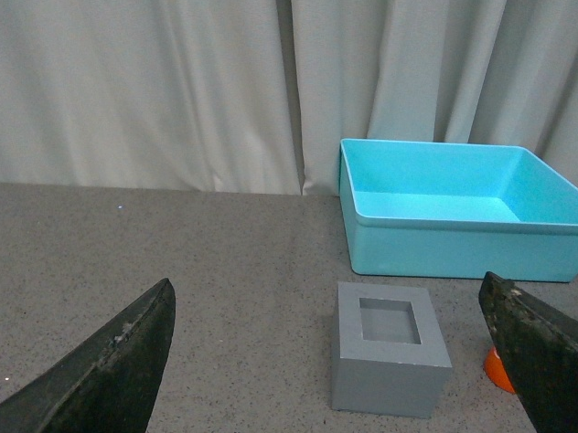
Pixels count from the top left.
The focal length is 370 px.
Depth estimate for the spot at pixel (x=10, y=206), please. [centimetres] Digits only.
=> 61.1
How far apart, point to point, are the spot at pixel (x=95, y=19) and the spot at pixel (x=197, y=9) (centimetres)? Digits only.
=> 14.7
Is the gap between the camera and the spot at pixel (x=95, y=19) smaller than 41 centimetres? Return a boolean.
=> False
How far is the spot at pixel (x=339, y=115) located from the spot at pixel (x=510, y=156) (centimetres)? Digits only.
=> 31.6
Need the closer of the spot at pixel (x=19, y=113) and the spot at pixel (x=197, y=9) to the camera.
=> spot at pixel (x=197, y=9)
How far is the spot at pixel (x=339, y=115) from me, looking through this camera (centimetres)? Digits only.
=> 58.2
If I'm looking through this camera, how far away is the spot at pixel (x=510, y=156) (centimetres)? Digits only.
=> 63.5
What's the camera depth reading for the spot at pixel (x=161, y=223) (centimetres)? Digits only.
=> 58.1
